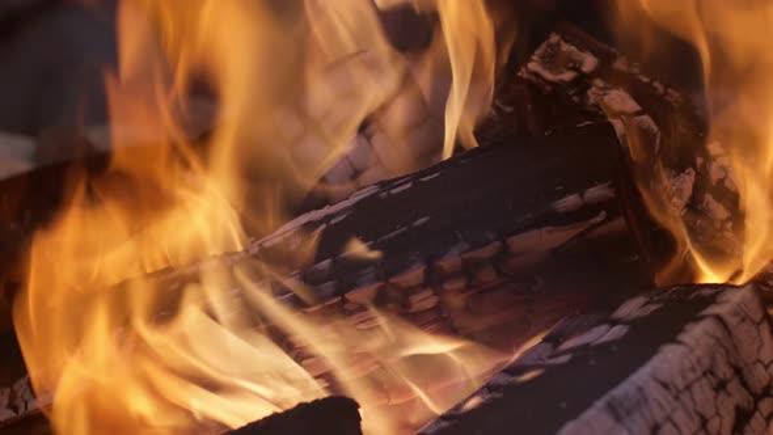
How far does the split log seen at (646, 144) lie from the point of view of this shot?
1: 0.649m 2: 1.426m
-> 1: 0.649m
